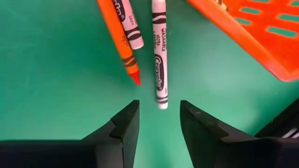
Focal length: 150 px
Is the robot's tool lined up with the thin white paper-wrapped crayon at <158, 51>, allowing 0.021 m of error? No
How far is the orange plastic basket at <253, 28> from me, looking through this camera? 0.081 m
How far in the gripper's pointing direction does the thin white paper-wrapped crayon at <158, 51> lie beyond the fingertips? 0.008 m
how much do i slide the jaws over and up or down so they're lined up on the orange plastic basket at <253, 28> Right 0.046 m; up 0.055 m
